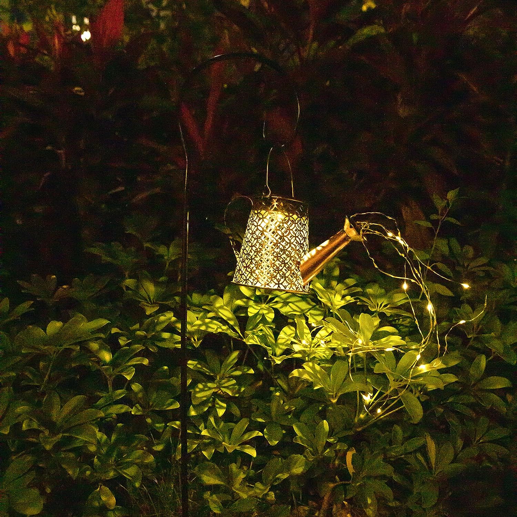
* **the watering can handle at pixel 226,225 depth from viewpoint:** 1.40 meters
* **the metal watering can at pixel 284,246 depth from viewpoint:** 1.18 meters
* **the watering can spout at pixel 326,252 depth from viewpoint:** 1.19 meters
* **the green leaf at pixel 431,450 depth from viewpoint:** 1.28 meters
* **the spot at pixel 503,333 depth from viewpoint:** 1.31 meters
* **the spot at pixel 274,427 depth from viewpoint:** 1.26 meters
